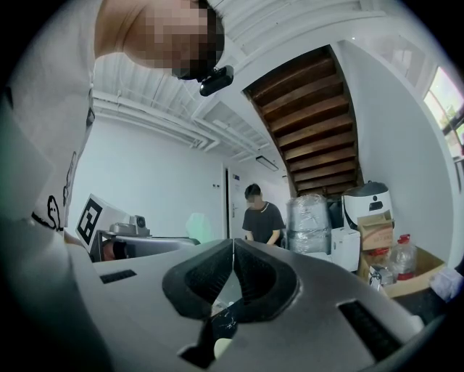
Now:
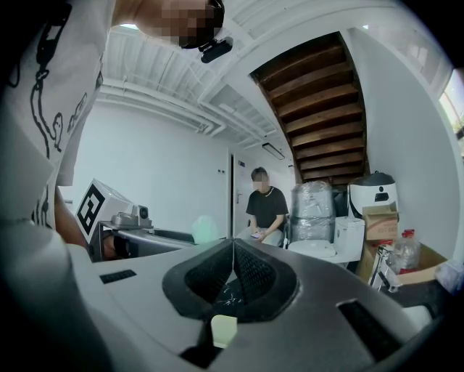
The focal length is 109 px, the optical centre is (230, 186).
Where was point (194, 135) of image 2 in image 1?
[188, 150]
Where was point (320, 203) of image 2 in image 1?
[316, 216]
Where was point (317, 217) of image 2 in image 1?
[313, 230]
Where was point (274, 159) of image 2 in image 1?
[268, 171]
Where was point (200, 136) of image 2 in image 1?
[194, 151]
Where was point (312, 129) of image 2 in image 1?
[304, 142]
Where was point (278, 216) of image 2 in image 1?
[274, 231]
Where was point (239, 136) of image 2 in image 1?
[233, 150]
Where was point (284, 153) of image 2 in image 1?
[278, 164]
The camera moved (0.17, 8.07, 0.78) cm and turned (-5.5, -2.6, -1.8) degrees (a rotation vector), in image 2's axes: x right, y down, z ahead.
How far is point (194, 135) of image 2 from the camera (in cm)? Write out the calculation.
Match in image 1: (188, 150)
Lens distortion: small
With the camera's turn undone = (188, 150) rotated by (5.5, 2.6, 1.8) degrees = (193, 137)
Shift in y = 137 - 135 = 2 px, too small to triangulate
Depth by eye: about 204.2 cm
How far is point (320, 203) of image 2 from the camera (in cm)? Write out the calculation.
Match in image 1: (316, 216)
Lens distortion: too large to triangulate
Depth by eye: about 103.5 cm
